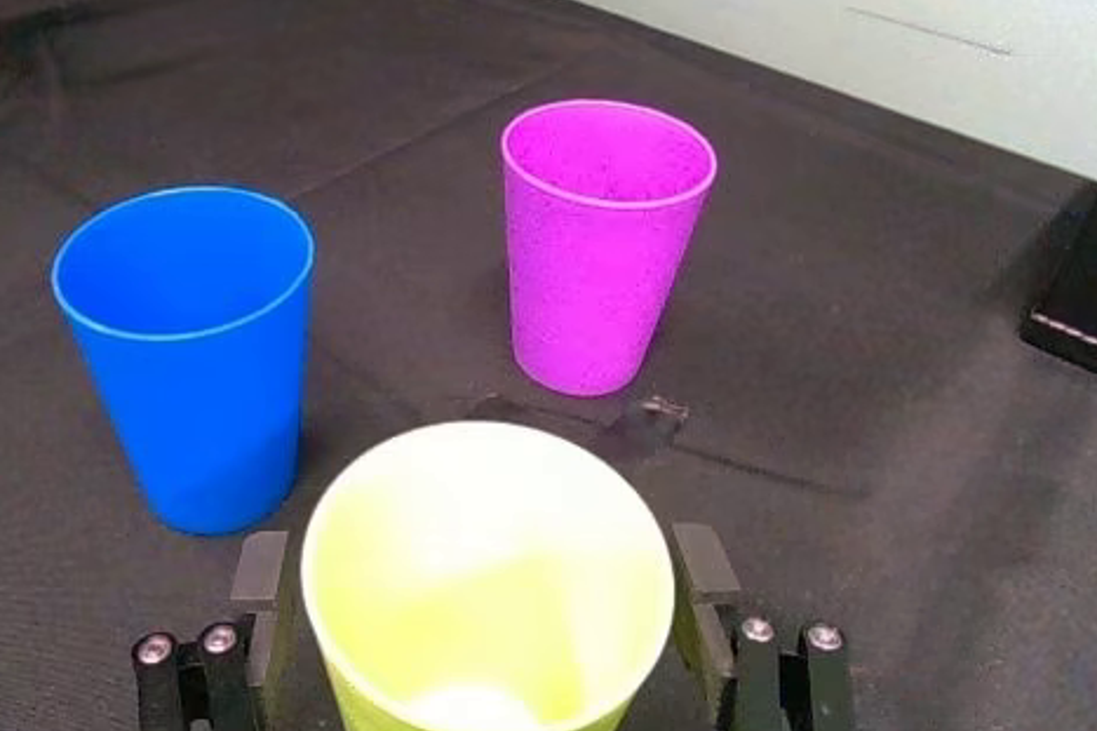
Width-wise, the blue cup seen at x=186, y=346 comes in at 0.056 meters.
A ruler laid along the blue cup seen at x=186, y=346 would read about 0.094 meters.
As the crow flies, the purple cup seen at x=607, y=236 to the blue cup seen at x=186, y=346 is 0.119 meters.
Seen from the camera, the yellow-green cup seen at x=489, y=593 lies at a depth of 0.199 meters.
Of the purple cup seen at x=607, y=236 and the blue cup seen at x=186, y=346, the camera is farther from the purple cup.
